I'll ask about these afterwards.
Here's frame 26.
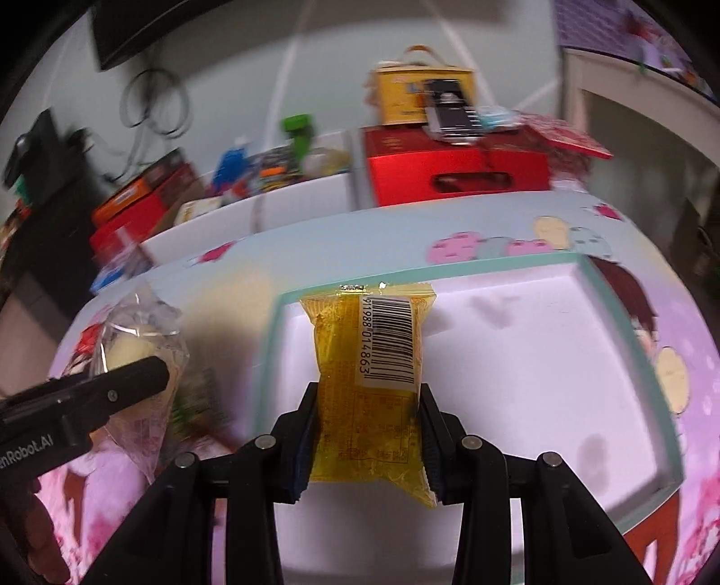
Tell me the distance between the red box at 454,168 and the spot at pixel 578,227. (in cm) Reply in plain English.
Best guess: 21.8 cm.
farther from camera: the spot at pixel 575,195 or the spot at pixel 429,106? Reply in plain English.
the spot at pixel 429,106
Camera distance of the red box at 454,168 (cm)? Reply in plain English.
38.5 cm.
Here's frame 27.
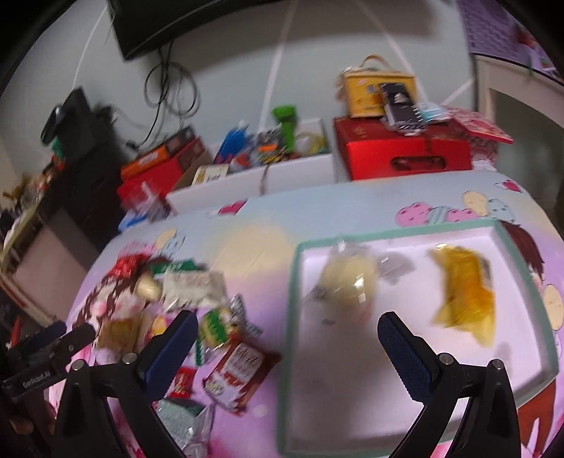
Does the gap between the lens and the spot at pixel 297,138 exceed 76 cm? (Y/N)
N.
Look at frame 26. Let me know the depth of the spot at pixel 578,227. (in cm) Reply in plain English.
Roughly 25.9 cm from the viewpoint.
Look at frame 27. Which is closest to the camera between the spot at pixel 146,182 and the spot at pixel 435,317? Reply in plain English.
Pretty sure it's the spot at pixel 435,317.
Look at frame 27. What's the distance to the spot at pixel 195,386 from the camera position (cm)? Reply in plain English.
I'd say 19.3 cm.
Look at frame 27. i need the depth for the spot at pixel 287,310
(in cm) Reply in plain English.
It's 24.0 cm away.
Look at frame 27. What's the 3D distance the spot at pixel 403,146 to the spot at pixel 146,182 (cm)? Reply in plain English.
It comes to 73.3 cm.
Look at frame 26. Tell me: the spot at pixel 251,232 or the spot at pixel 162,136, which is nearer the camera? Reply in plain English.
The spot at pixel 251,232, it seems.
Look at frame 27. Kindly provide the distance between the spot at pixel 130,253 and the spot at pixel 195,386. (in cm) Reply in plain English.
It comes to 36.5 cm.
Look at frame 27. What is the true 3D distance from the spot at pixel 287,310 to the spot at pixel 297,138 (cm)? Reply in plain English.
Somewhere around 41.2 cm.
